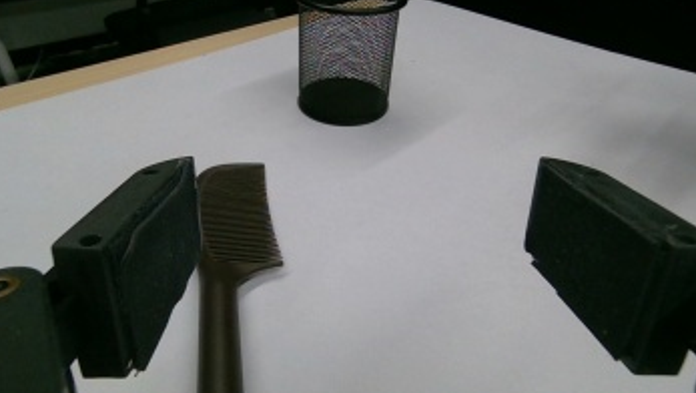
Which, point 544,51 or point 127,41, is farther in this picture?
point 127,41

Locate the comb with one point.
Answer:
(231, 243)

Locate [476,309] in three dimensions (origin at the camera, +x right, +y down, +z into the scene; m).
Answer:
(0.068, 0.060, 0.235)

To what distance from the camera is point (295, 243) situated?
0.865ft

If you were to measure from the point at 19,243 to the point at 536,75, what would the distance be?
0.489 m

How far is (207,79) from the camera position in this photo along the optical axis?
42.9 cm

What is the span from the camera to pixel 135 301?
0.072 m

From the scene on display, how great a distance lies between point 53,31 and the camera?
1.423 metres

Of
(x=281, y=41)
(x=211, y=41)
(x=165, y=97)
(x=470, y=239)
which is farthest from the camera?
(x=211, y=41)

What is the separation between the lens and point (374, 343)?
8.48 inches

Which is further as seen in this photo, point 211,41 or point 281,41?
point 211,41

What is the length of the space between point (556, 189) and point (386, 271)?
0.167 metres

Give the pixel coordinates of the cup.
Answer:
(348,51)

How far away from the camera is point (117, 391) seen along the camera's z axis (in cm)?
18.8

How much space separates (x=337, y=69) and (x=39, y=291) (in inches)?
11.92

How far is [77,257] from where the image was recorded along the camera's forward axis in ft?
0.212

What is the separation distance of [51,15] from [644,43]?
1.652m

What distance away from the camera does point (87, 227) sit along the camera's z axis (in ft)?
0.228

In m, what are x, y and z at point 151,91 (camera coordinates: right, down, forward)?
(-0.186, -0.099, 0.402)
